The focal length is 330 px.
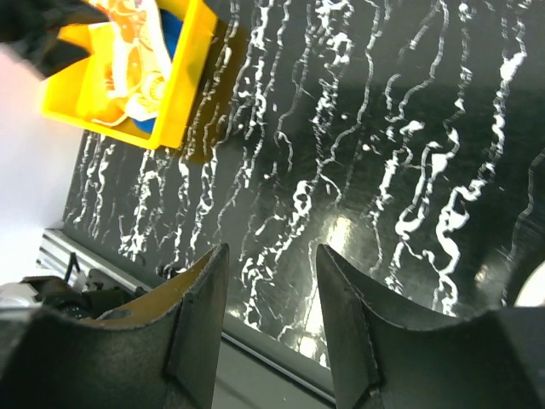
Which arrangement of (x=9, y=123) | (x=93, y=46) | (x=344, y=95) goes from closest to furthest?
(x=344, y=95), (x=9, y=123), (x=93, y=46)

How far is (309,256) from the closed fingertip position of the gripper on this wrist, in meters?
0.265

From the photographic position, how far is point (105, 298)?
20.90 inches

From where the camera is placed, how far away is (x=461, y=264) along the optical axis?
1.064 feet

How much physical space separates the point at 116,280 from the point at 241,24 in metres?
0.473

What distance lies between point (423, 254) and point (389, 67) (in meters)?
0.213

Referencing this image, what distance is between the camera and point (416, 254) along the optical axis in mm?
346

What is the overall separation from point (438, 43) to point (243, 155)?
27.1cm

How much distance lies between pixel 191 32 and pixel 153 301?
0.490 m

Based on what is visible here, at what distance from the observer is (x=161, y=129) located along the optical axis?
48.2 cm

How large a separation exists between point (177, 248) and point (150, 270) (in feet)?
0.237

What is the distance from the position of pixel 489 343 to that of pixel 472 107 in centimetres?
36.4

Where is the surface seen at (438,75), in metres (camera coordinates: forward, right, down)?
(0.353, 0.173, -0.142)

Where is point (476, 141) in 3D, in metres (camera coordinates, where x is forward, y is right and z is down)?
(0.328, 0.199, -0.066)

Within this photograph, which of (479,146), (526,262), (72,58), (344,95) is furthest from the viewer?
(72,58)

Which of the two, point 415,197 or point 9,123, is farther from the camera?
point 9,123

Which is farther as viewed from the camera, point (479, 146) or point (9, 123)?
point (9, 123)

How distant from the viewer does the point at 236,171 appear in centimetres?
47.7

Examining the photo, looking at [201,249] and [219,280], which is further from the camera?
[201,249]

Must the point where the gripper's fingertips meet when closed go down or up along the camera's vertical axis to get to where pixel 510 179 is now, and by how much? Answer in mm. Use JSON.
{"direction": "up", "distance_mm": 47}

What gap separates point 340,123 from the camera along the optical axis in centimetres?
40.4

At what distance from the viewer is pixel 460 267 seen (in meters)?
0.325

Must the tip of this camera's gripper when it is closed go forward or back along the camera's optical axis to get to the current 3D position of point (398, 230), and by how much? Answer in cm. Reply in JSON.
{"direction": "forward", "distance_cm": 20.9}

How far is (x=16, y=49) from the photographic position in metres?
0.365

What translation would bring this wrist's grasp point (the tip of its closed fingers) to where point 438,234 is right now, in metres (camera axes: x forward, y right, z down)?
(0.188, 0.167, 0.008)

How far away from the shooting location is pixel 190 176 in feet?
1.714

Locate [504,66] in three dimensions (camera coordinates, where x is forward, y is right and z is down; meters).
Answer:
(0.322, 0.224, -0.138)
